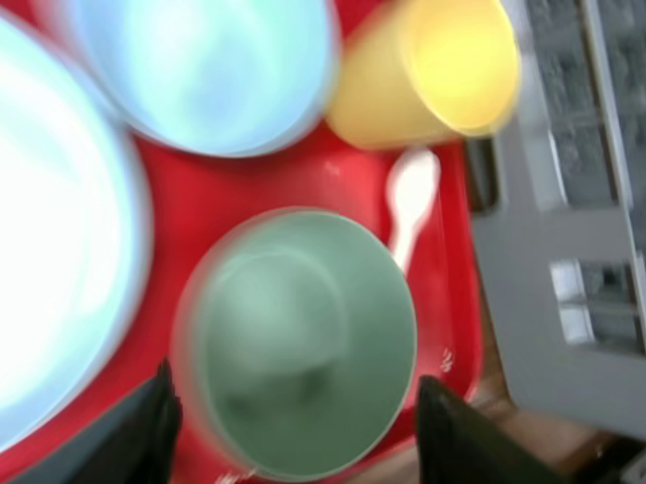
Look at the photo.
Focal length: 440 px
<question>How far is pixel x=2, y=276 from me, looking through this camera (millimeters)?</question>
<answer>173 mm</answer>
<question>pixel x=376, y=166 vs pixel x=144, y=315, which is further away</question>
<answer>pixel x=376, y=166</answer>
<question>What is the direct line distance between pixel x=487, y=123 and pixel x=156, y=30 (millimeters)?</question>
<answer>165 mm</answer>
